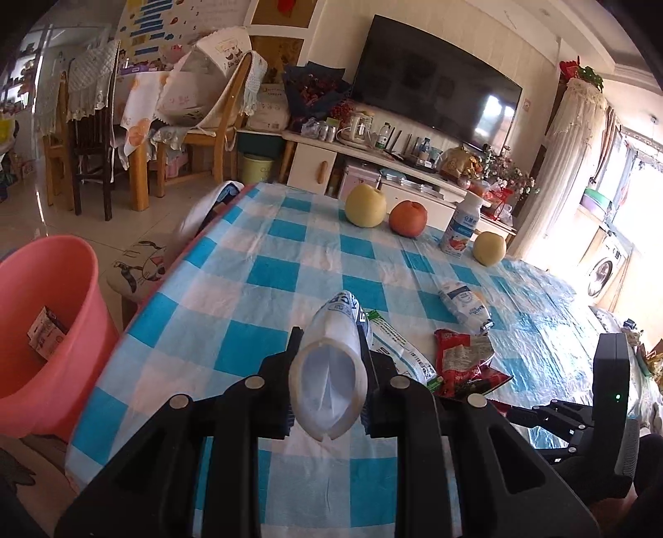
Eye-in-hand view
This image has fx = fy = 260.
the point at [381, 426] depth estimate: 6.5 cm
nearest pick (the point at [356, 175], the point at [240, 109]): the point at [240, 109]
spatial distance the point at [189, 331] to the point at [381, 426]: 19.3 cm
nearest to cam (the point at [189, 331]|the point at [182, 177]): the point at [189, 331]
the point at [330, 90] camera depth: 126.3 cm
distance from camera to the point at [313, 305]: 27.2 cm
